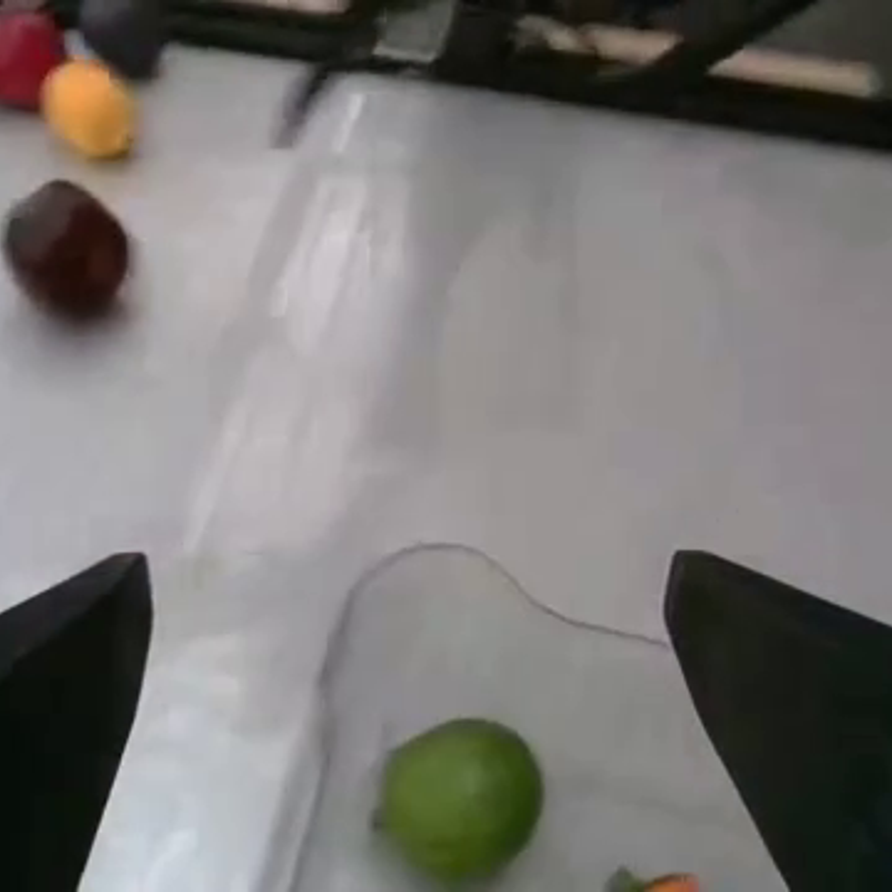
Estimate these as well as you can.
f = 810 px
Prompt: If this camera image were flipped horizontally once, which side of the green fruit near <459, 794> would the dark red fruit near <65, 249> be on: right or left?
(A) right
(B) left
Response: A

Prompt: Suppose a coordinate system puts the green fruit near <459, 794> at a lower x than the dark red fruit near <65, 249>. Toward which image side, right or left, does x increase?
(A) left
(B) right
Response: A

